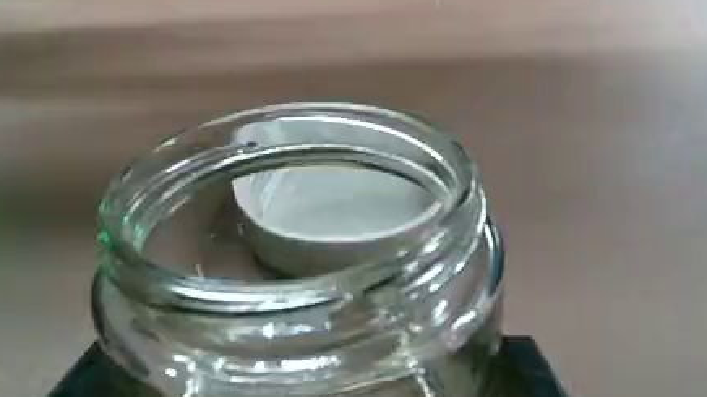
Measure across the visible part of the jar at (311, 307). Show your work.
Actual size ≈ 8.7 cm
Opposite edges: (93, 307), (498, 307)
Size in pixels = 498 - 93 = 405 px
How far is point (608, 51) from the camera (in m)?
0.384
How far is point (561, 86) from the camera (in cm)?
33.8
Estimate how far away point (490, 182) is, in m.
0.253
